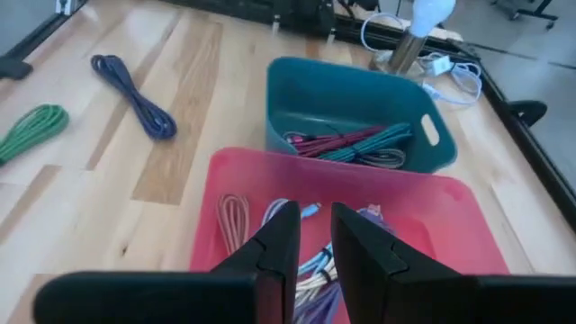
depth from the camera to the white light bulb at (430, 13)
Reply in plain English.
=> I'd say 42.9 cm.
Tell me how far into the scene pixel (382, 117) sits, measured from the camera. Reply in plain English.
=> Depth: 38.6 cm.
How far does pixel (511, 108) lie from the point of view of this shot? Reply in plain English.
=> 49.9 cm or so.
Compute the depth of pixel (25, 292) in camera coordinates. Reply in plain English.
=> I'd say 21.4 cm.
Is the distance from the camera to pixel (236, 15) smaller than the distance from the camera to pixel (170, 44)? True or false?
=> false
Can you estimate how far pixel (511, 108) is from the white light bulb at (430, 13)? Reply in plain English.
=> About 22.6 cm apart.
